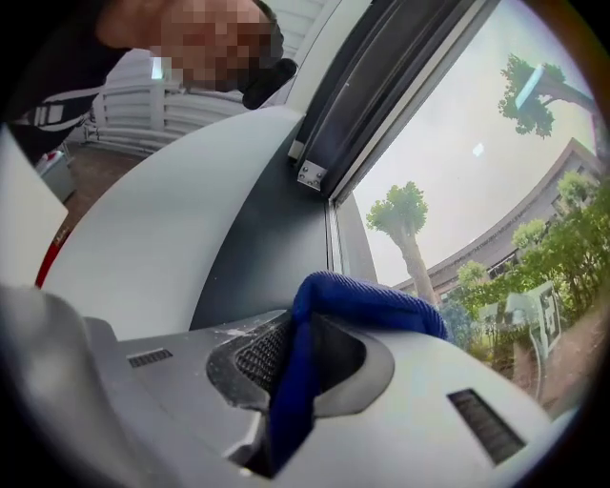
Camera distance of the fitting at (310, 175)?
~23.9 cm
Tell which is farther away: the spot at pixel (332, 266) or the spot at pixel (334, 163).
The spot at pixel (334, 163)
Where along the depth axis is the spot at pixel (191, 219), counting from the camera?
~16.6 cm
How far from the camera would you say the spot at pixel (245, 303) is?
~10.7 cm
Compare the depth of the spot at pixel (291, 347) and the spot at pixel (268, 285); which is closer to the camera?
The spot at pixel (291, 347)
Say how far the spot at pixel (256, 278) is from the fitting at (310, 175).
~19.4 cm
